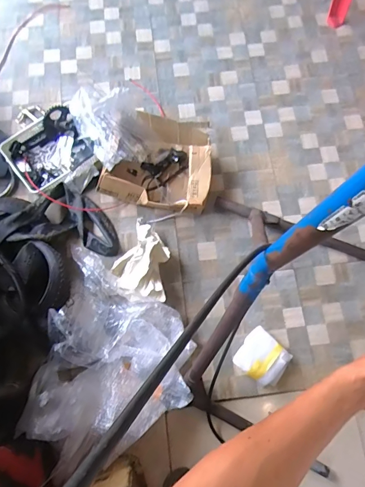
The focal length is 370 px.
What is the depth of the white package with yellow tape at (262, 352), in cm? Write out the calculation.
Edge pixels: (243, 342), (284, 371)
Real span ≈ 16.3 cm
Apparent span = √((284 − 243)² + (371 − 342)²) = 50 px
Depth = focal length × real span ÷ apparent span = 370 × 16.3 ÷ 50 = 120.6 cm
